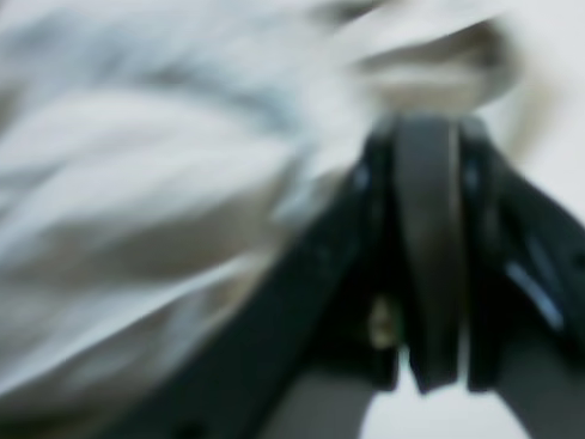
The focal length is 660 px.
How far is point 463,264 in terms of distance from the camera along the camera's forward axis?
93 millimetres

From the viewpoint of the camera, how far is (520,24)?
1.018 feet

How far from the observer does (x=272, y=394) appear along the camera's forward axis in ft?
0.22

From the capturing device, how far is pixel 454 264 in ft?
0.30

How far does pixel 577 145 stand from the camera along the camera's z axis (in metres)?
0.27

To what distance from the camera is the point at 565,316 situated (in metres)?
0.07

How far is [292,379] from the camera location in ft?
0.23

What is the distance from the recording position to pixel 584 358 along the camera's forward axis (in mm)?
63
